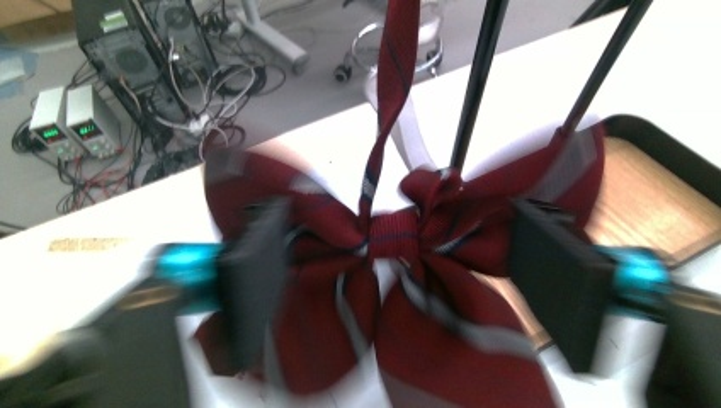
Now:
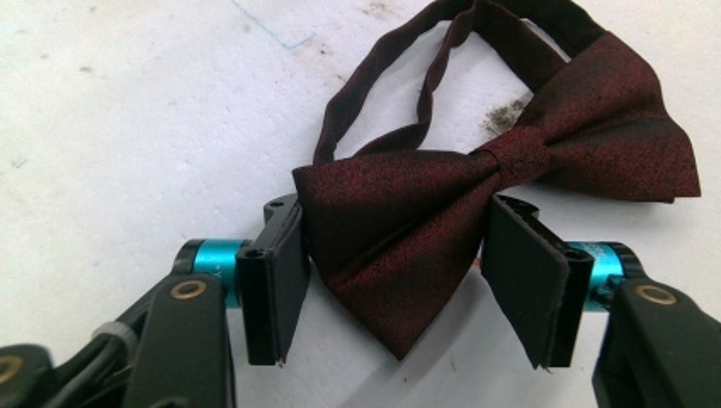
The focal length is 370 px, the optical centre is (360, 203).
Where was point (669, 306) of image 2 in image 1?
on the gripper
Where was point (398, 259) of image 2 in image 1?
moved
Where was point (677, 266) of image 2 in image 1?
out of view
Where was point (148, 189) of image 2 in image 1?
out of view
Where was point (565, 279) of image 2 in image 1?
on the gripper
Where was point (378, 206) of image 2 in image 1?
moved
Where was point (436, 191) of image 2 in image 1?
moved
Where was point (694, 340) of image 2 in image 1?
on the gripper
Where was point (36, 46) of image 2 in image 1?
out of view
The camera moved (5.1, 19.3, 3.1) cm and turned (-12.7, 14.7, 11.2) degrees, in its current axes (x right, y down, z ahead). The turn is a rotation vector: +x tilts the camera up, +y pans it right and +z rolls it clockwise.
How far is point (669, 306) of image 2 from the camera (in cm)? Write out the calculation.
In image 1: it moves with the camera, so can't triangulate
Depth by eye ≈ 5.9 cm
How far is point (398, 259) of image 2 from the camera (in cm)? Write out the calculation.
In image 1: it moved, so can't triangulate
Depth by eye ≈ 8.7 cm
